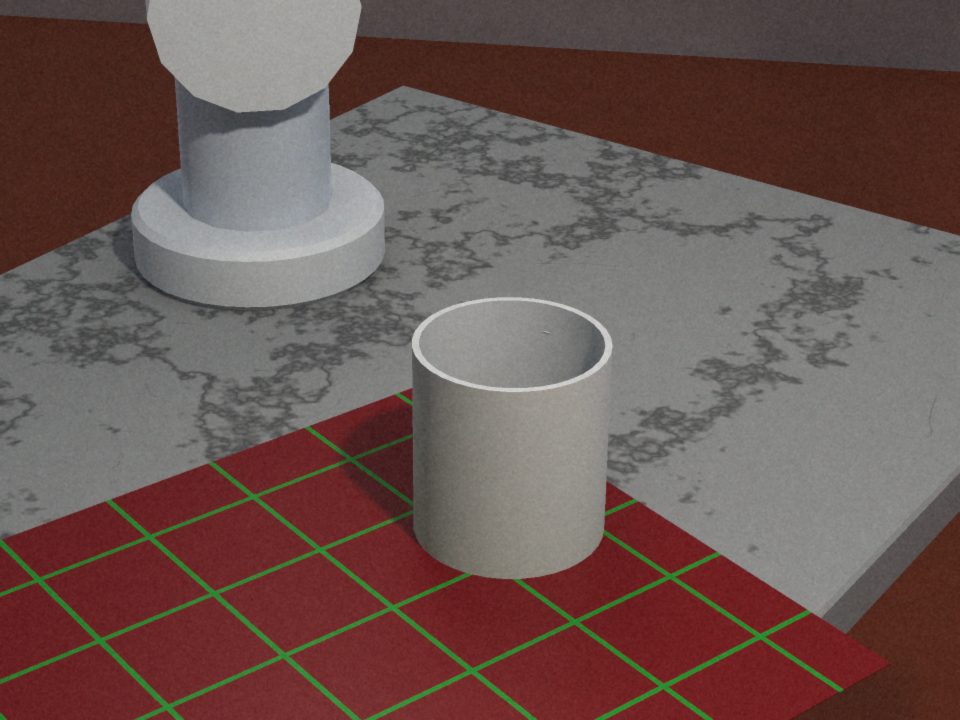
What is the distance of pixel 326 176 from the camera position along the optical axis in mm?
1088

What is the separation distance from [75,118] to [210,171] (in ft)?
9.097

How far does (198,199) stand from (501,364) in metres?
0.263

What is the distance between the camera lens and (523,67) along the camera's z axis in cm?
400.3

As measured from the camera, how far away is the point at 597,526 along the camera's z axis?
2.829 ft

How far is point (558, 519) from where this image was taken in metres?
0.838

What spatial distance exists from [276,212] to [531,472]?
1.007 ft

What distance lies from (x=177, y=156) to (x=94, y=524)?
2.763m

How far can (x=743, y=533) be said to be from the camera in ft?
2.887

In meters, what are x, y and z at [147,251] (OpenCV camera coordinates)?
(-0.181, -0.059, 1.076)

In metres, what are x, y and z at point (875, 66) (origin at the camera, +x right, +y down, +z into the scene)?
(0.805, -0.597, 4.024)

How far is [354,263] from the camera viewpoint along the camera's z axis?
3.539 ft

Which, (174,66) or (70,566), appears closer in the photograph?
(70,566)

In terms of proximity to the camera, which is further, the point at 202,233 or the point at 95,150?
the point at 95,150

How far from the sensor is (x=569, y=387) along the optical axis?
0.809 meters

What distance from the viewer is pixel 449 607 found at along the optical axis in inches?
32.59

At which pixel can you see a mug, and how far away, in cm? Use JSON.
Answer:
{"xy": [510, 446], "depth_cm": 81.5}

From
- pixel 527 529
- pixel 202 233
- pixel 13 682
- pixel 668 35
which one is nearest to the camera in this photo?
pixel 13 682
